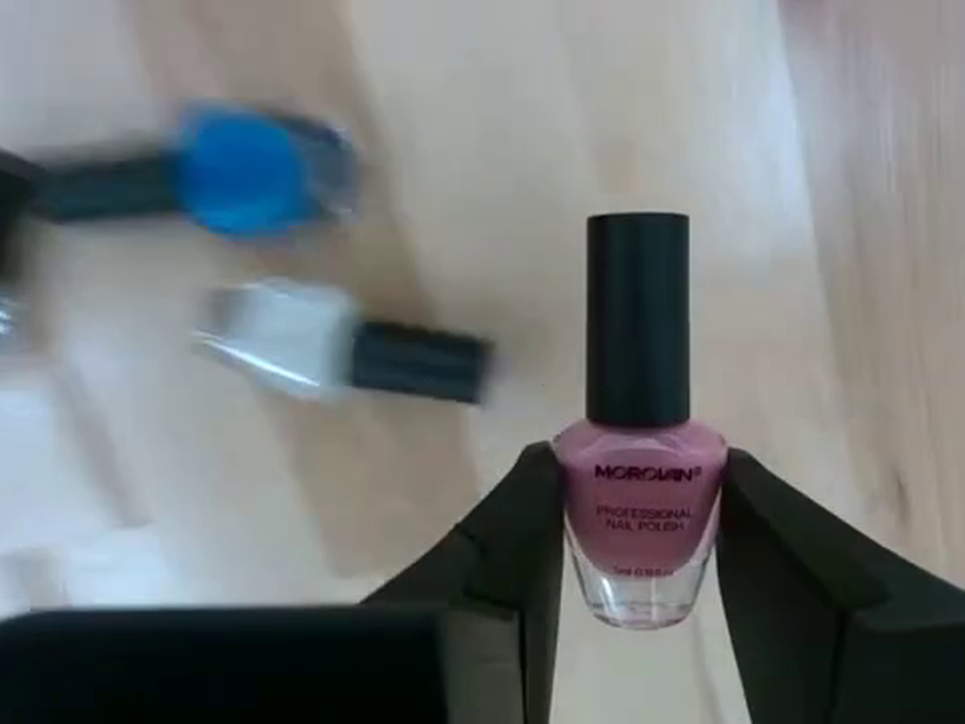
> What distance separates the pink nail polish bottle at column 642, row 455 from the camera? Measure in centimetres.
About 9.1 centimetres.
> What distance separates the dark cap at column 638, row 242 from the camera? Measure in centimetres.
About 8.9 centimetres.
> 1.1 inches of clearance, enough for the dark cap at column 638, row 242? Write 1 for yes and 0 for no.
1
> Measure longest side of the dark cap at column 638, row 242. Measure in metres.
It measures roughly 0.030 metres.
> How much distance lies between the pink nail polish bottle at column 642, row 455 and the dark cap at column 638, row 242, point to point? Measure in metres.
Best guess: 0.029 metres.
